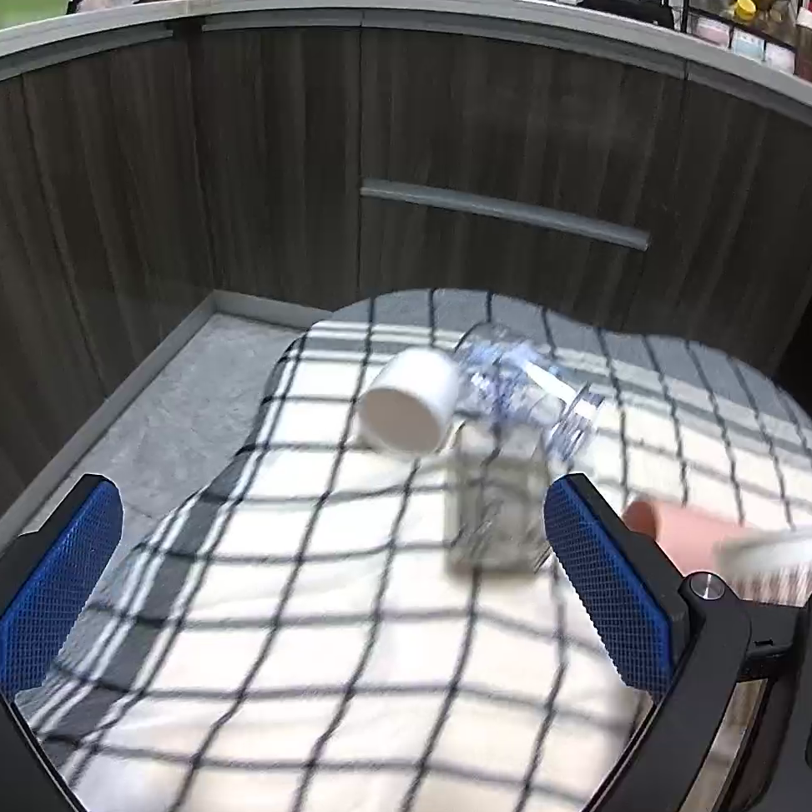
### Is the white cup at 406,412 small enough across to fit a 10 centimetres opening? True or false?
true

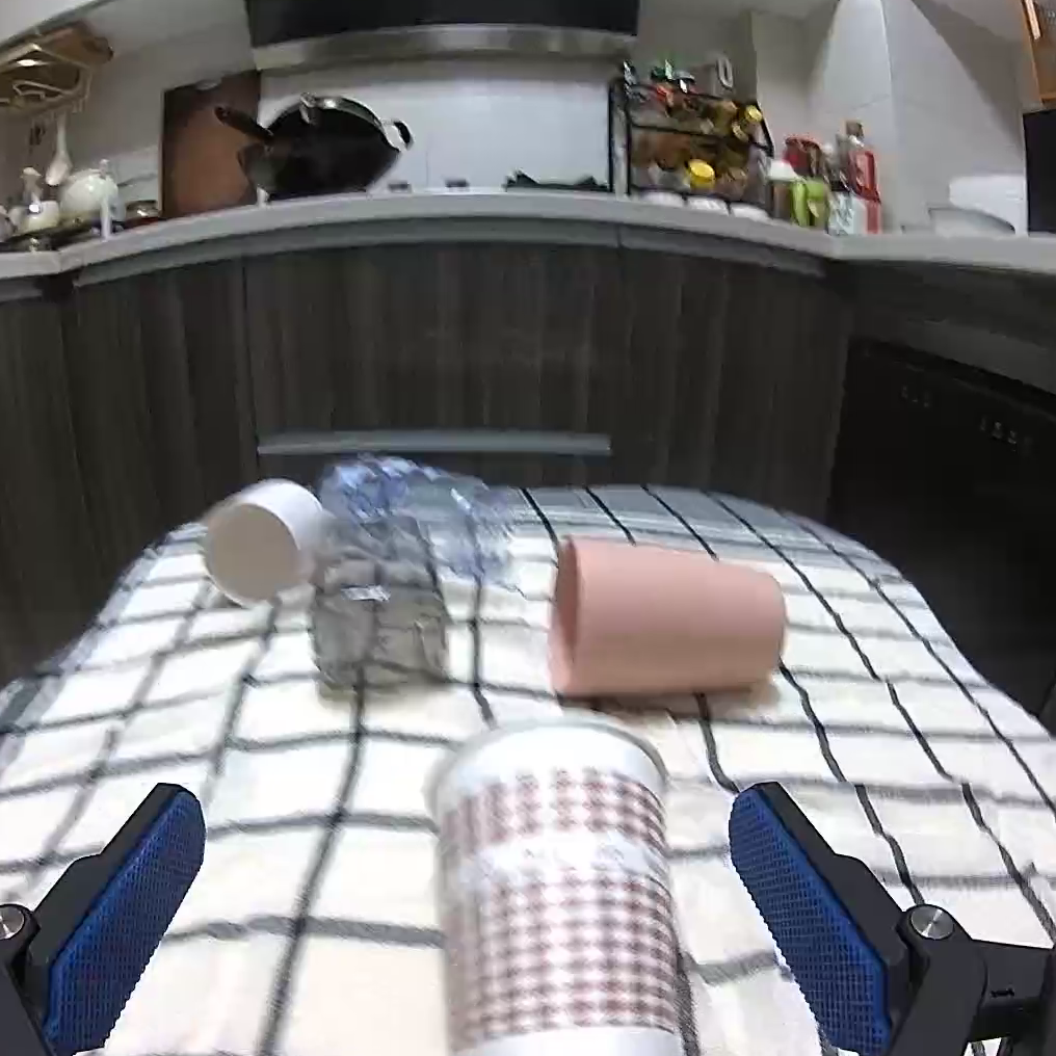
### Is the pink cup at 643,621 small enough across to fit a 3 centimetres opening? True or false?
false

